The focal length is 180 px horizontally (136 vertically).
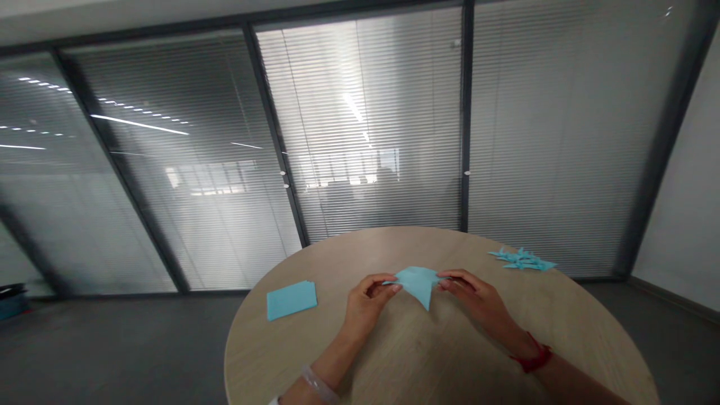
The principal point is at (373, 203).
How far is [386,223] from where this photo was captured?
1.935m

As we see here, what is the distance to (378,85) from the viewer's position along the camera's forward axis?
1.783 metres

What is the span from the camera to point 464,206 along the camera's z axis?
3.820 feet

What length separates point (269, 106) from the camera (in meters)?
1.011

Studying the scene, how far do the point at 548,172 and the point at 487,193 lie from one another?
0.376m

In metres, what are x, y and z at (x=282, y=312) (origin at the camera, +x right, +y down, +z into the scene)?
(-0.204, 0.327, 0.405)

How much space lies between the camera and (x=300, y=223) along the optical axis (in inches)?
49.20

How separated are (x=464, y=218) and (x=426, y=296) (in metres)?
1.053

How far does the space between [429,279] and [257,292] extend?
1.533 ft

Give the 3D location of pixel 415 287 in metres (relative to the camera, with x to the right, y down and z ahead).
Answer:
(0.071, 0.185, 0.296)

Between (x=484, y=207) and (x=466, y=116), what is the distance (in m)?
0.722

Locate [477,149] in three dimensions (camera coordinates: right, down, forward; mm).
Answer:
(620, -428, 1066)

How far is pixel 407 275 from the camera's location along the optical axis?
31.9 centimetres

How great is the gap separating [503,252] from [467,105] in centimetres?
100.8

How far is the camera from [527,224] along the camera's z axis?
113.7 cm

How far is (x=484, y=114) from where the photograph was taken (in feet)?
3.332

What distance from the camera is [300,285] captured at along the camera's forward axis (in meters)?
0.504
